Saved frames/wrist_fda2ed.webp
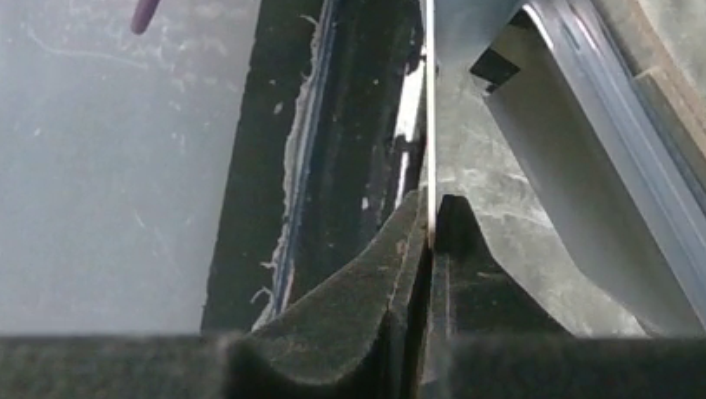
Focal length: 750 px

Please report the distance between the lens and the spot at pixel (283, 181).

About 36.6 centimeters.

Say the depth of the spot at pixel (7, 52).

About 63.2 centimeters.

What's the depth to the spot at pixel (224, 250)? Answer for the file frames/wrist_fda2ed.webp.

About 39.3 centimeters.

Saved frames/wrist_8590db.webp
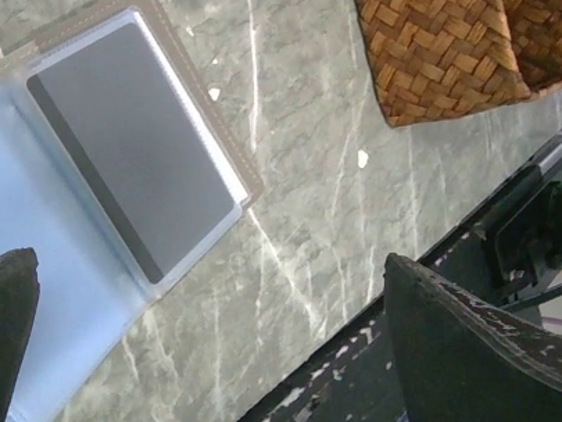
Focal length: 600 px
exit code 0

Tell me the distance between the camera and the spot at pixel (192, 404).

About 24.5 centimeters.

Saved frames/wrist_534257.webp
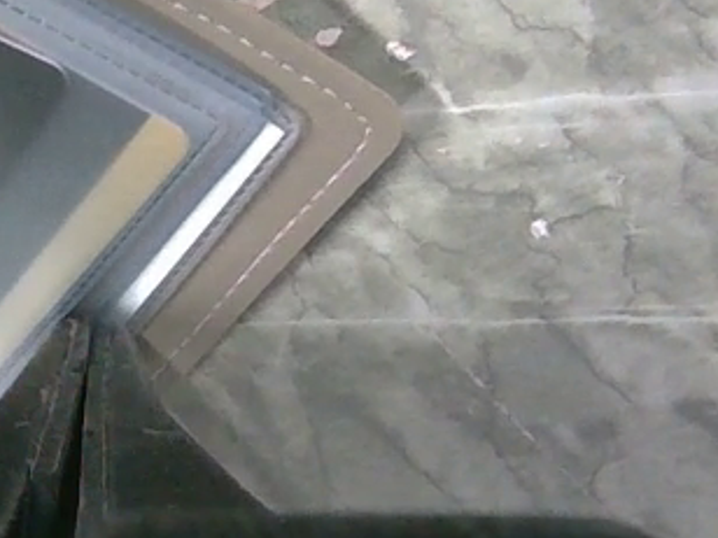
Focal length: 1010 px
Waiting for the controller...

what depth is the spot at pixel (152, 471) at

About 8.6 centimeters.

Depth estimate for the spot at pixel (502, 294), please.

About 14.1 centimeters.

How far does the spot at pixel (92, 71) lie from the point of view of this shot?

About 11.5 centimeters.

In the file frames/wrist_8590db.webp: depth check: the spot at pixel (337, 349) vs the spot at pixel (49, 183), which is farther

The spot at pixel (337, 349).

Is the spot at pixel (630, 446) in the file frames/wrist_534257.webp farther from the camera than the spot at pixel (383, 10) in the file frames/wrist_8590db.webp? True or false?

False.

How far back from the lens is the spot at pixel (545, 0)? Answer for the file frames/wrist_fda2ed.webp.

About 8.5 centimeters.

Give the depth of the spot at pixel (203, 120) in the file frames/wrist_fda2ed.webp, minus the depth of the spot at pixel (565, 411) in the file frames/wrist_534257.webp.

27.7 centimeters.

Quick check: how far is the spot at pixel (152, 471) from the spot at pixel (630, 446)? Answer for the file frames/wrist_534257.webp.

About 7.8 centimeters.

